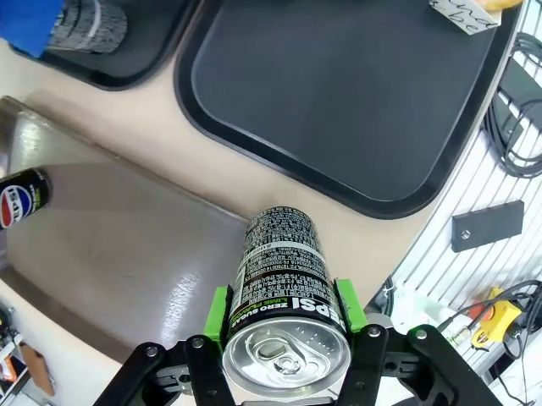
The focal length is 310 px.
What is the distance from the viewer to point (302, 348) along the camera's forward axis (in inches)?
3.98

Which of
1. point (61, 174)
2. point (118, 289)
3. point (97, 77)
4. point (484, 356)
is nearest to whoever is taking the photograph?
point (97, 77)

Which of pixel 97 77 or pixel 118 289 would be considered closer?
pixel 97 77

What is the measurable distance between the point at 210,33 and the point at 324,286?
229 mm

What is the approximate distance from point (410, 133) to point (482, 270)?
0.37m

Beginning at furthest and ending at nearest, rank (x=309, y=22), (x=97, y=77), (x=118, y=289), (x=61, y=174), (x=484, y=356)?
(x=484, y=356) > (x=118, y=289) > (x=61, y=174) > (x=97, y=77) > (x=309, y=22)

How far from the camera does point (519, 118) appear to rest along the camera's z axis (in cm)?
34.9

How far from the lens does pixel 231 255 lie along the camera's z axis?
0.30m

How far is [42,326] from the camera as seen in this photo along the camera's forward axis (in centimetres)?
38.9

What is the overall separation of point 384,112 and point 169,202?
0.22 m

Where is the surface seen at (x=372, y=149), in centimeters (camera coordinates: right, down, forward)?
(9.0, -5.1, 25.9)

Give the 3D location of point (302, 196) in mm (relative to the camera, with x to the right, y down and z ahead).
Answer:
(29, -10, 280)

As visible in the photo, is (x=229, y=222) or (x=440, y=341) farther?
(x=229, y=222)

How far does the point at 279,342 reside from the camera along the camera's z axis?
100 mm

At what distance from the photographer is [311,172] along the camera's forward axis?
26.6 centimetres

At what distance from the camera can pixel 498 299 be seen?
0.41 metres

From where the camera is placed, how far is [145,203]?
0.29 meters

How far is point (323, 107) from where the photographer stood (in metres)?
0.25

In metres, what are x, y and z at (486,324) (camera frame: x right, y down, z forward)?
(0.400, 0.217, 0.440)

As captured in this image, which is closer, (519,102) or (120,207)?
(120,207)

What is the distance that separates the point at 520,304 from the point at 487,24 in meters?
0.49

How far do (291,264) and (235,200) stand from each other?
0.549 feet

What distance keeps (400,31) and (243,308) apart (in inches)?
10.03
